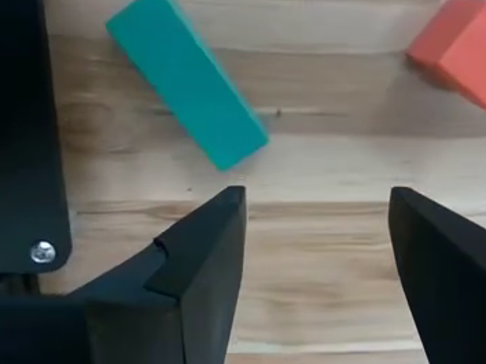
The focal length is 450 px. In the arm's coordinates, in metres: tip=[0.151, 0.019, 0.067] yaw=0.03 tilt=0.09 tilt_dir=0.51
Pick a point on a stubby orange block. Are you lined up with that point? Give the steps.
Stubby orange block: pixel (475, 51)
Spot straight below the gripper: (292, 118)
Gap right in the image ≈ 0.061 m
Gap up in the image ≈ 0.031 m
Image right, in the arm's axes = (cos(yaw), sin(yaw)) = (cos(0.03), sin(0.03)) = (1.000, 0.030)
Image up, in the arm's axes = (-sin(yaw), cos(yaw)) = (-0.030, 1.000)
Move = gap right × image right + gap up × image up = 0.061 × (1.000, 0.030) + 0.031 × (-0.030, 1.000) = (0.060, 0.033) m
New position = tip + move = (0.151, 0.019) + (0.060, 0.033) = (0.211, 0.052) m
Distance to move = √(0.060² + 0.033²) = 0.068 m
Lined up (within 0.02 m)? 0.068 ≥ 0.02, so no
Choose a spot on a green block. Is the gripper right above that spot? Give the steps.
Green block: pixel (151, 30)
Spot straight below the gripper: (292, 118)
Gap right in the image ≈ -0.053 m
Gap up in the image ≈ 0.038 m
Image right, in the arm's axes = (cos(yaw), sin(yaw)) = (cos(0.03), sin(0.03)) = (1.000, 0.030)
Image up, in the arm's axes = (-sin(yaw), cos(yaw)) = (-0.030, 1.000)
Move = gap right × image right + gap up × image up = -0.053 × (1.000, 0.030) + 0.038 × (-0.030, 1.000) = (-0.054, 0.036) m
New position = tip + move = (0.151, 0.019) + (-0.054, 0.036) = (0.097, 0.055) m
Distance to move = √((-0.054)² + 0.036²) = 0.065 m
Lined up (within 0.02 m)? 0.065 ≥ 0.02, so no
